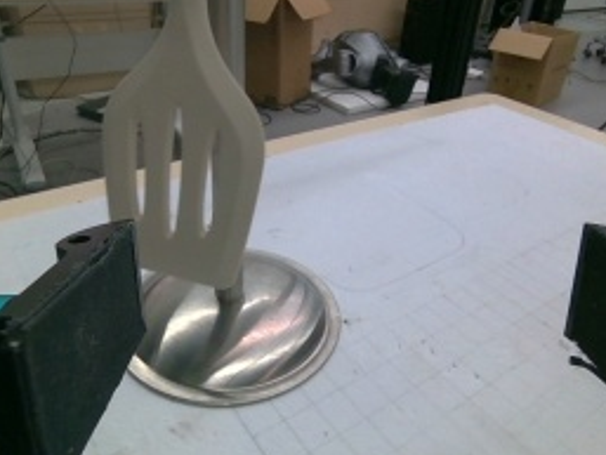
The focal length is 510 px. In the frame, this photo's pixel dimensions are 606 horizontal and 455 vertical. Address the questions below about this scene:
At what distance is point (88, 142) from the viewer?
6.742ft

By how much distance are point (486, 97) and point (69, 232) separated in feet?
2.280

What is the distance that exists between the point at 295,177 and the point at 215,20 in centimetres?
28.6

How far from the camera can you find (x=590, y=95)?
310.5cm

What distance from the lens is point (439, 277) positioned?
39.6 cm

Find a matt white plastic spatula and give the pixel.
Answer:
[185, 140]

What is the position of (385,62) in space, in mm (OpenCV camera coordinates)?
(431, -862, 2661)

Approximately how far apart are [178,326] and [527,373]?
8.64 inches

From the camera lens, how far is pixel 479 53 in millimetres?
3397

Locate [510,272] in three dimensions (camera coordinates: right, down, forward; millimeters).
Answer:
(164, 35, 405)

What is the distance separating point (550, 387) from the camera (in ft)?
1.011

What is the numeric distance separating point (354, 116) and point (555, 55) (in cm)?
120.4

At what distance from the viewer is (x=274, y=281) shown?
0.367 m

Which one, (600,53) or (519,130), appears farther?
(600,53)

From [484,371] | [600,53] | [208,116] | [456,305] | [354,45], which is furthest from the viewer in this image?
[600,53]

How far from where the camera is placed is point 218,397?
287mm

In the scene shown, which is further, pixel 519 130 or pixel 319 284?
pixel 519 130

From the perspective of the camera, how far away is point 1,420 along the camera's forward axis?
0.061m
